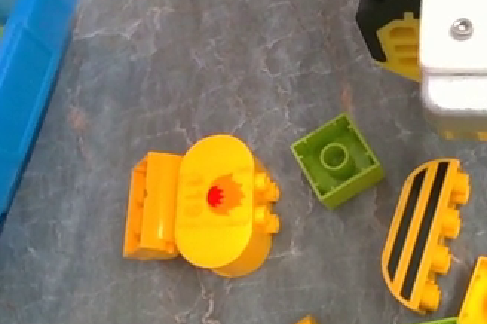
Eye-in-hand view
- Does the width of the green square at pixel (x=336, y=158) exceed 0.69 inches? Write 1 for yes and 0 for no.
= 1
- camera fixed. does the green square at pixel (x=336, y=158) move left or right to get centred horizontally?
= left
